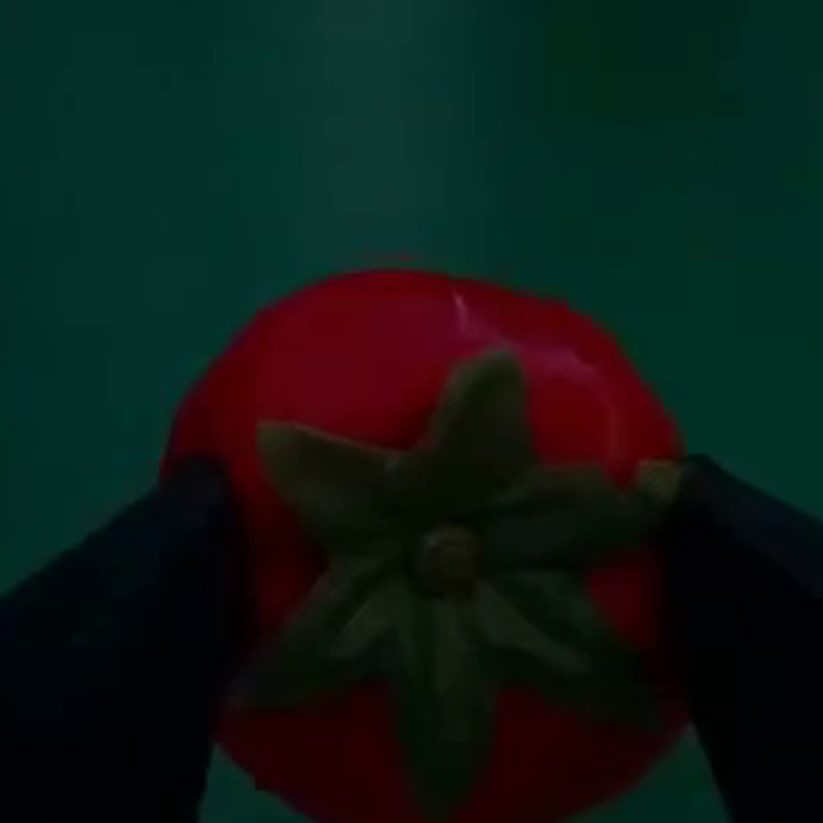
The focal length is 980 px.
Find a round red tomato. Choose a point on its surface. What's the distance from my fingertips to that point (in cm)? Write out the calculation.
Where the fingertips would meet: pixel (451, 492), depth ~ 10.9 cm
Round red tomato: pixel (434, 425), depth ~ 9.5 cm
Forward = object depth - fingertip depth = 9.5 - 10.9 = -1.4 cm
Right of the fingertips ~ -0.3 cm
Down from the fingertips ~ -0.9 cm
Total distance = sqrt(forward**2 + right**2 + down**2) = sqrt((-1.4)**2 + (-0.3)**2 + (-0.9)**2) = 1.7 cm
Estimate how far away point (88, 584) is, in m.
0.07
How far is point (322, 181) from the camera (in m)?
0.40
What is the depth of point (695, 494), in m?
0.09
